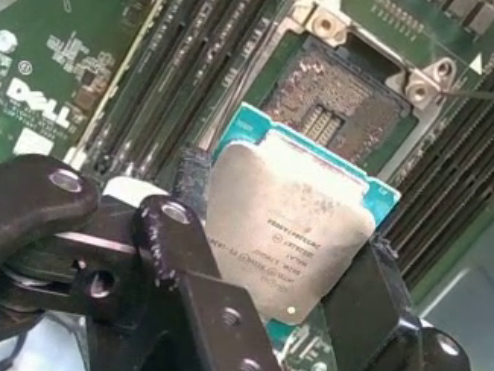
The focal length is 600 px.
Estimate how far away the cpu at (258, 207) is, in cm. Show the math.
Actual size ≈ 4.2 cm
Edges: (210, 170), (343, 273)
Size in the image = √((343 - 210)² + (273 - 170)²) = 168 px
Distance = focal length × actual size / size in the image = 600 × 4.2 / 168 = 15.0 cm
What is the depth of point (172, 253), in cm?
9.9
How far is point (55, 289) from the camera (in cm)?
10.1
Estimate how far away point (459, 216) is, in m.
0.268
